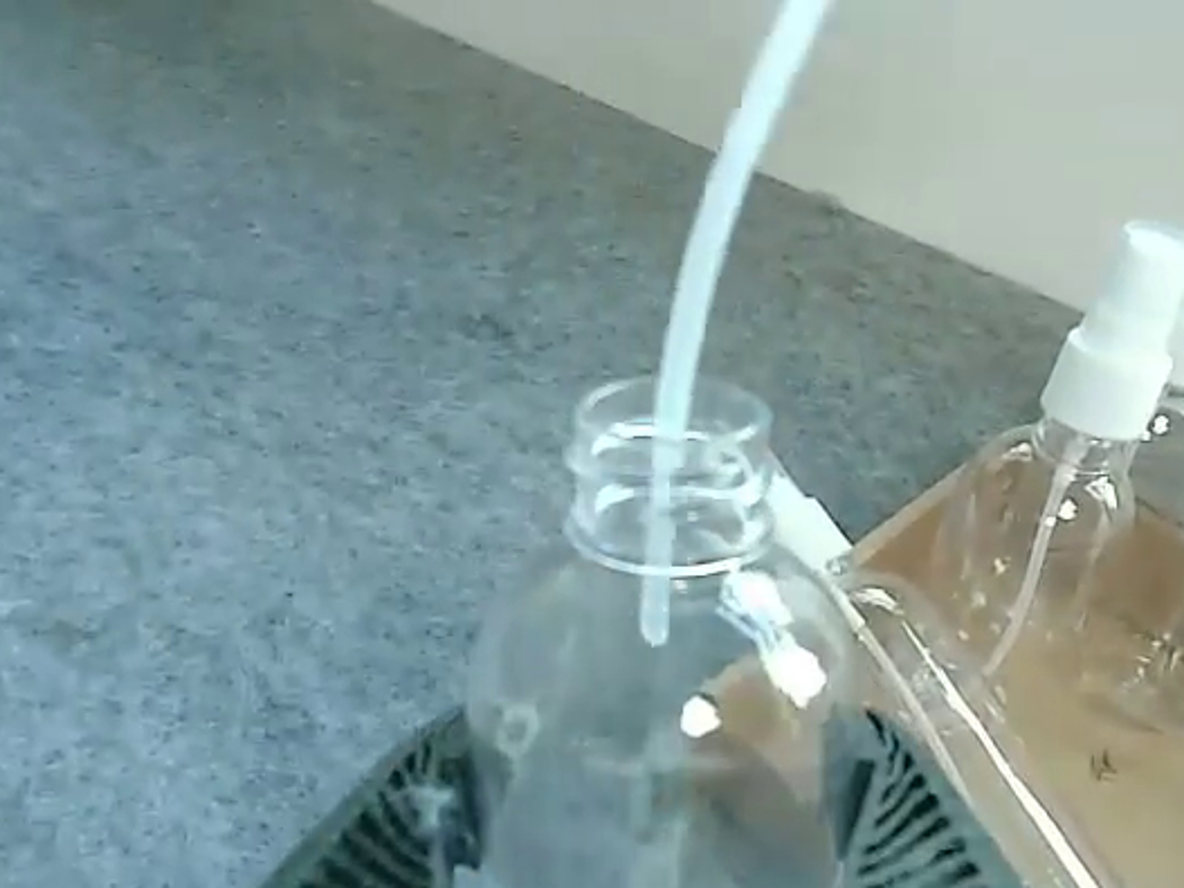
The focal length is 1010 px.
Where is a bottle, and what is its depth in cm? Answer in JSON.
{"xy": [657, 803], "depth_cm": 10.8}
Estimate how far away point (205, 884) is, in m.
0.236
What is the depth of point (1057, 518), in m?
0.230
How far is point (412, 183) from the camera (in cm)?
46.8
